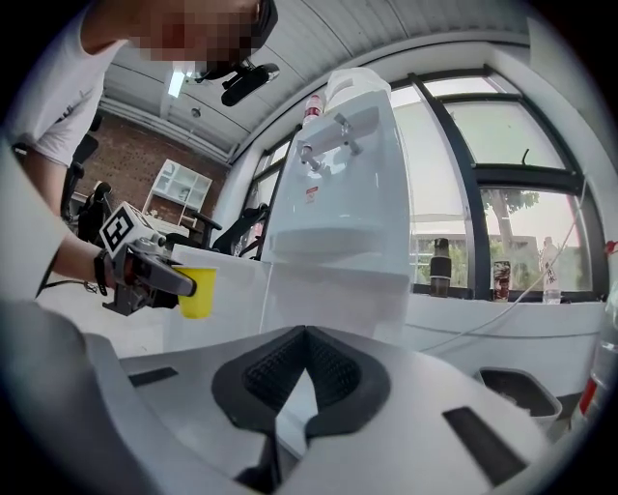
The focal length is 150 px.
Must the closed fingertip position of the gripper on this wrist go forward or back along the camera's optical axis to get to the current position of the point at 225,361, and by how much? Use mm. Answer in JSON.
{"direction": "back", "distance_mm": 48}

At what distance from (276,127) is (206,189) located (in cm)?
179.8

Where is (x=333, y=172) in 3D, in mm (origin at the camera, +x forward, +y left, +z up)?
(289, -53, 172)

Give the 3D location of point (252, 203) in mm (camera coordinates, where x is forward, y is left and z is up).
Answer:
(2250, 925, 804)

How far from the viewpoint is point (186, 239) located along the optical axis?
0.83m

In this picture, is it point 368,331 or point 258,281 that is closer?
point 368,331

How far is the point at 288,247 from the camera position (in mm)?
251

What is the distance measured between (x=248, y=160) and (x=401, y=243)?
2.87 meters

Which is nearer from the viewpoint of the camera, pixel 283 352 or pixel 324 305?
pixel 283 352

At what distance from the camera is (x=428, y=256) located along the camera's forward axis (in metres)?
0.64

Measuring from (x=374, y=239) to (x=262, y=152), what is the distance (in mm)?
3072

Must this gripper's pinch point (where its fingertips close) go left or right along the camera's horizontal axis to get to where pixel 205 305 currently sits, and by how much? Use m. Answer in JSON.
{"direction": "left", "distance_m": 0.145}

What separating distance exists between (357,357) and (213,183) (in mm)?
3690

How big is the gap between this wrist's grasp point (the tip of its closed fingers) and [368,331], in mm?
134

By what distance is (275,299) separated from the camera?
0.32 metres

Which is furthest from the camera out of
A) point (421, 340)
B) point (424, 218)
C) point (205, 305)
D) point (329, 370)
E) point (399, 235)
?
point (424, 218)

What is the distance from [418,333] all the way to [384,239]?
0.38m

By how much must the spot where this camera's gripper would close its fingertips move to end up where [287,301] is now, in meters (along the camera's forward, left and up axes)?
(0.194, 0.039, -0.051)

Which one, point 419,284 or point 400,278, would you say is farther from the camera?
point 419,284

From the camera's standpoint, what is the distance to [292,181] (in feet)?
1.17

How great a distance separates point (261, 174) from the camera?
2.16 m

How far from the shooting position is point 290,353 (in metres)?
0.09

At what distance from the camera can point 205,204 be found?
2.58 meters

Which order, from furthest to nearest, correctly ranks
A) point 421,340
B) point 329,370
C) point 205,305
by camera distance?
point 421,340, point 205,305, point 329,370

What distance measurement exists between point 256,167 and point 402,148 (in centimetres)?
279.3

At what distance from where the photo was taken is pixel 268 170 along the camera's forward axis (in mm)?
2036

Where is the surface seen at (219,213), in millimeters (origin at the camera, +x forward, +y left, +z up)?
(2276, 1553, 684)
